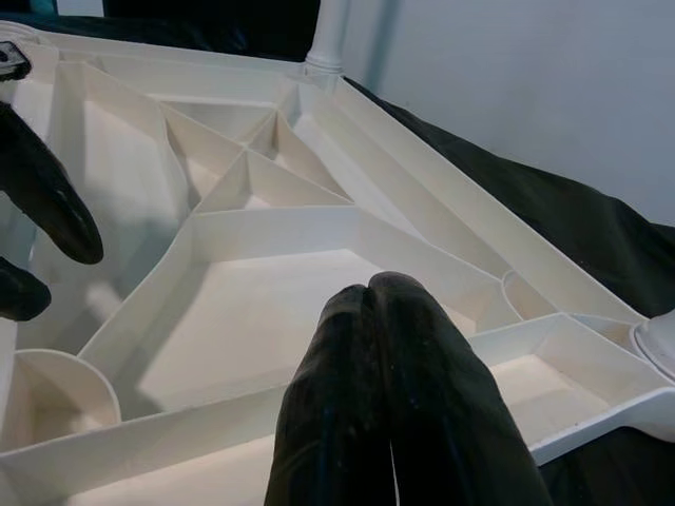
Question: Between the surface at [113, 490] and the surface at [84, 233], what's the distance? A rough figure will do.
Answer: 4 in

Question: From where the camera sits, does the surface at [61, 432] lie nearer than the surface at [157, 411]?
Answer: yes

Question: Going by depth from the camera, is the surface at [572, 292] the nearer one relative to the surface at [88, 375]?
Answer: no

